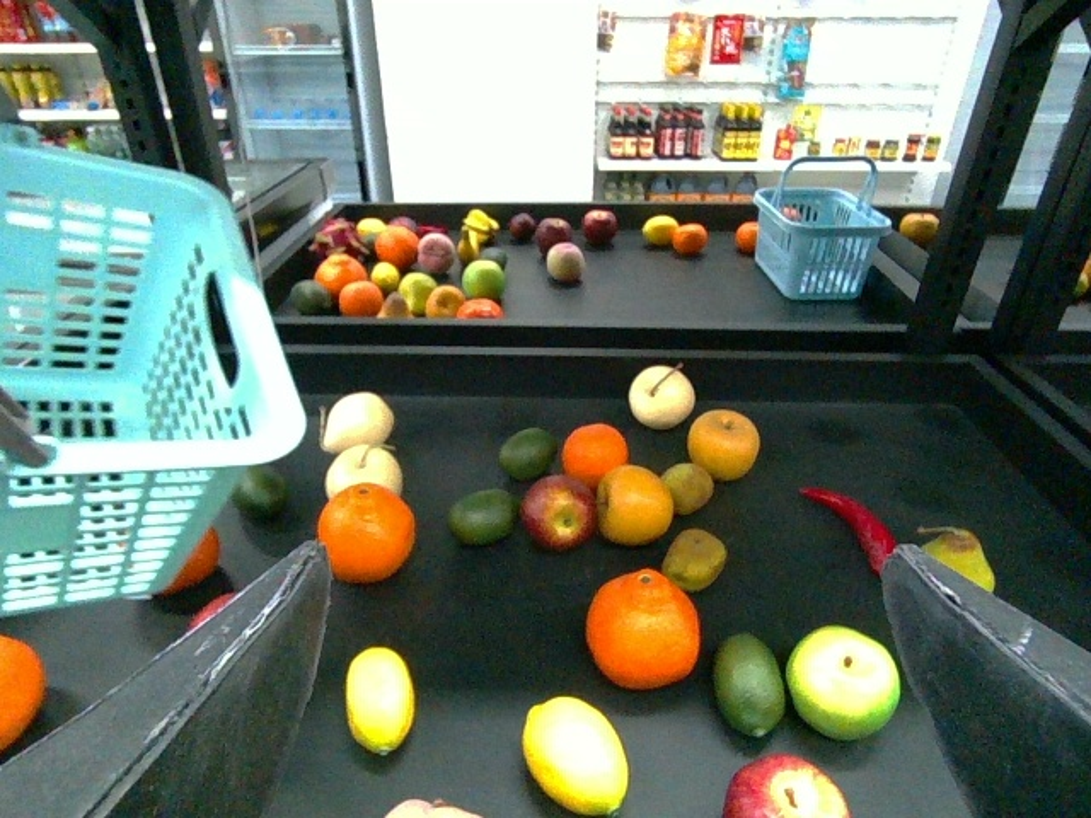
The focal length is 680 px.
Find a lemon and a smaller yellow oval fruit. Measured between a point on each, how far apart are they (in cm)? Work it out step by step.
Lemon: pixel (578, 754), depth ≈ 48.8 cm
Smaller yellow oval fruit: pixel (379, 696), depth ≈ 53.1 cm
Difference in the image plane ≈ 15.7 cm
Depth difference = 53.1 - 48.8 = 4.3 cm
Straight-line distance = sqrt(difference in the image plane^2 + depth difference^2) = sqrt(15.7^2 + 4.3^2) = 16.3 cm
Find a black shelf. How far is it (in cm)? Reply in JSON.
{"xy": [496, 633], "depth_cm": 62.9}
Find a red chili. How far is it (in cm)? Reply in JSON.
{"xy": [868, 525], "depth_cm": 71.0}
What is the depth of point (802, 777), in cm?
45.0
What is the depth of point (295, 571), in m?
0.089
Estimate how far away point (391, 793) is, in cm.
50.6
